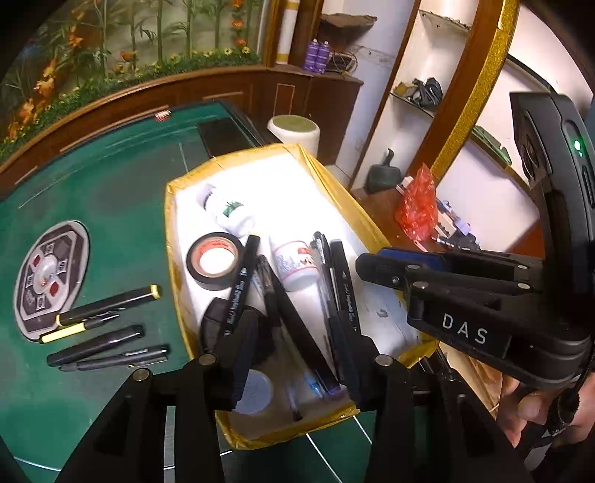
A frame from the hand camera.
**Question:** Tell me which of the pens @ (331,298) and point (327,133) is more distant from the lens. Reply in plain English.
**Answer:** Point (327,133) is the more distant one.

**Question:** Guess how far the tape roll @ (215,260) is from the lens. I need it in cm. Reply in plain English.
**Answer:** 22 cm, roughly.

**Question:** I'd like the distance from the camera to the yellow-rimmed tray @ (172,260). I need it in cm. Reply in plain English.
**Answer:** Close to 19 cm.

